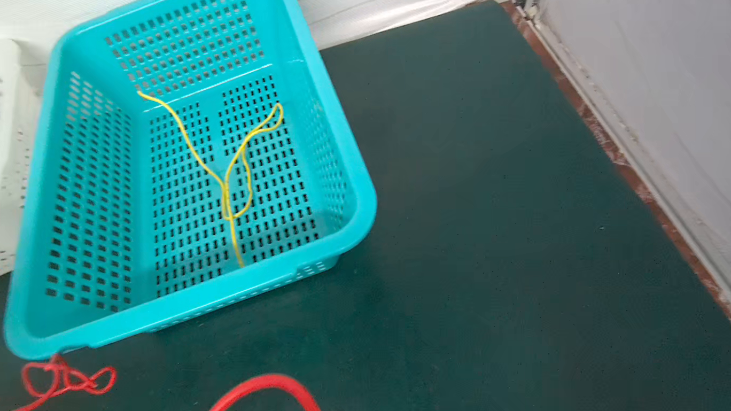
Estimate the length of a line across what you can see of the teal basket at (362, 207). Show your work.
Real size ≈ 26.1 cm
Edge pixels: (24, 208), (337, 97)
Size in pixels = √((337 − 24)² + (208 − 97)²) = 332 px
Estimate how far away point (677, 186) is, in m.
0.337
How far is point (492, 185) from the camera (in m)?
0.337
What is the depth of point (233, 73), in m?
0.459
